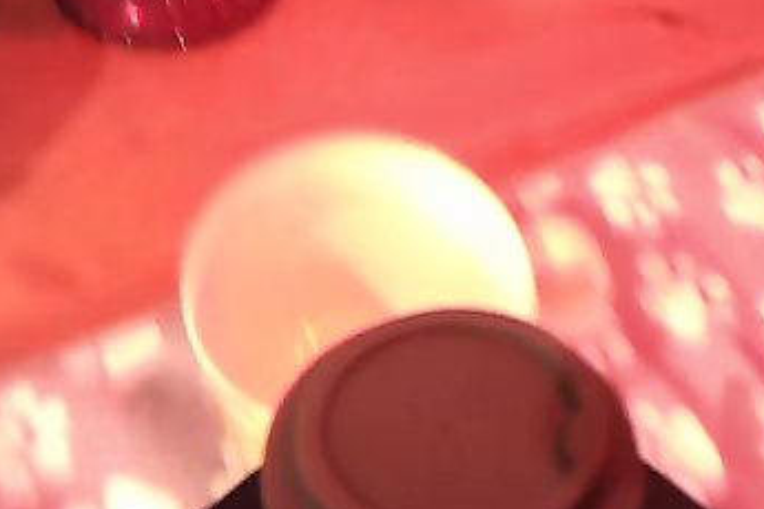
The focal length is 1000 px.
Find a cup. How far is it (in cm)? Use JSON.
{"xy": [339, 235], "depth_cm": 27.1}
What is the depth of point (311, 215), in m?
0.261
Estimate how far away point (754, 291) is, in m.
0.323
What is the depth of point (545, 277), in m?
0.323
